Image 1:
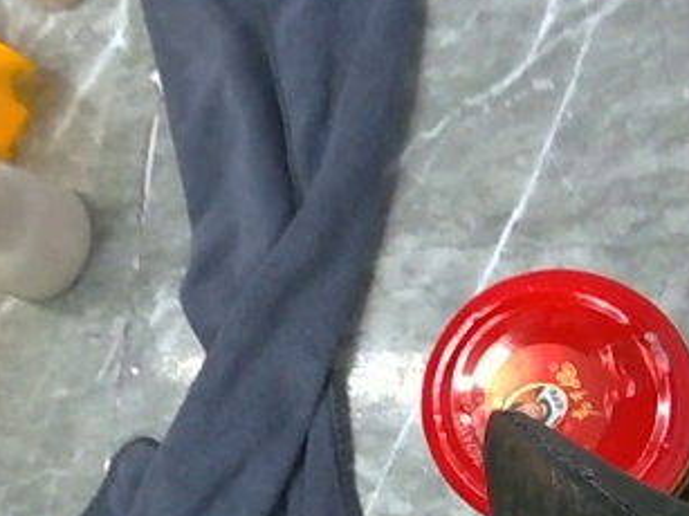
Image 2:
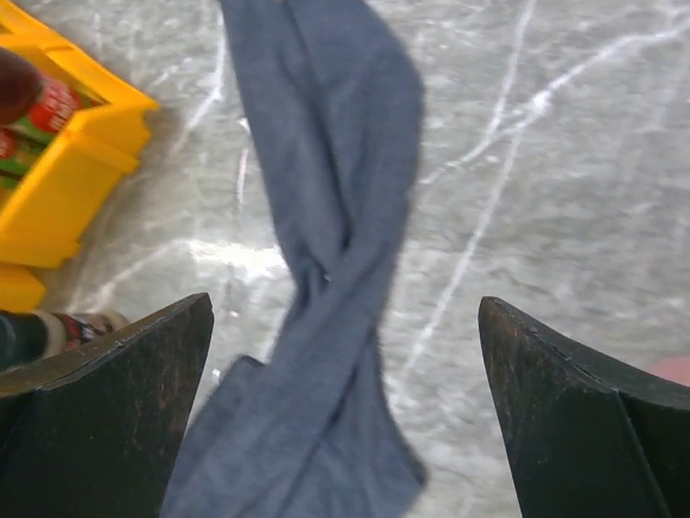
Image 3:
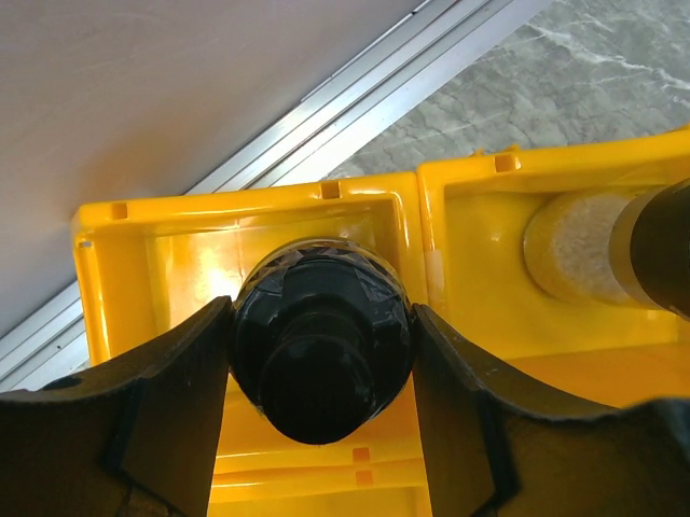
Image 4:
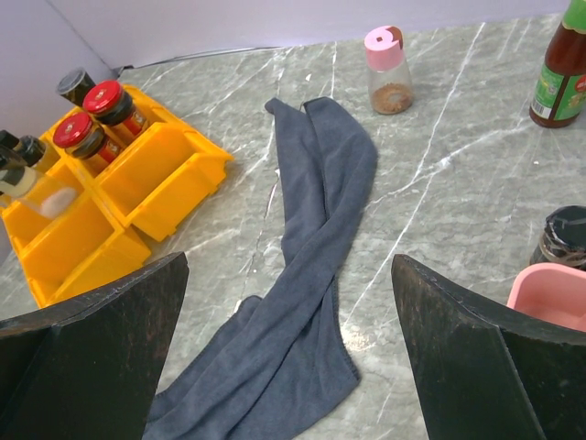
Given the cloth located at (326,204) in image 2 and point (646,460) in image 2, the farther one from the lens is the cloth located at (326,204) in image 2.
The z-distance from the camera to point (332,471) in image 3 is 7.0 inches.
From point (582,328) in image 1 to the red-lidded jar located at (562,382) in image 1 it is 0.6 inches.
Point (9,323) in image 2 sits 11.6 inches from the camera.
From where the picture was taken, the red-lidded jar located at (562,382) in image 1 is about 8.5 inches away.
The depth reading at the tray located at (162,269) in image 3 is 9.9 inches.
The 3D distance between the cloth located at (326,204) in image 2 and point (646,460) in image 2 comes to 11.7 inches.
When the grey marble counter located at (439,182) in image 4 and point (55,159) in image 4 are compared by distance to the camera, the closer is the grey marble counter located at (439,182) in image 4.
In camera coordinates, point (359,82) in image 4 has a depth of 22.9 inches.
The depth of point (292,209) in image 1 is 15.8 inches.
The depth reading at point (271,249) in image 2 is 14.7 inches.
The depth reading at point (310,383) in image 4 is 14.7 inches.
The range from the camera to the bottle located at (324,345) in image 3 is 3.8 inches.
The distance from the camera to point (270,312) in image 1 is 14.8 inches.
